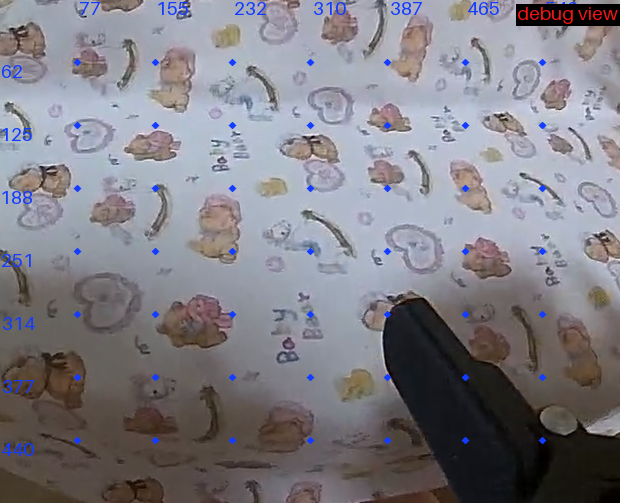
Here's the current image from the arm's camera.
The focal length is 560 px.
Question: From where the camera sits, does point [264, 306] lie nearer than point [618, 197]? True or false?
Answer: true

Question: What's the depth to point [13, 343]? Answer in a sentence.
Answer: It's about 22.3 centimeters away.

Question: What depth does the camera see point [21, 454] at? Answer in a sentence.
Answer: That's 25.9 centimeters.

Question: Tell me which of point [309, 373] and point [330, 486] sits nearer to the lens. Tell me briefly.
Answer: Looks like point [309, 373].

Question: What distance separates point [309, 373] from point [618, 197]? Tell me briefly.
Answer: approx 28.0 centimeters

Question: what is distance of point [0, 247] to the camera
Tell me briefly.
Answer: 25.5 centimeters.

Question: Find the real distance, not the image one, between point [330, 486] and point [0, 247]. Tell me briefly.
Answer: Estimated: 24.4 centimeters.

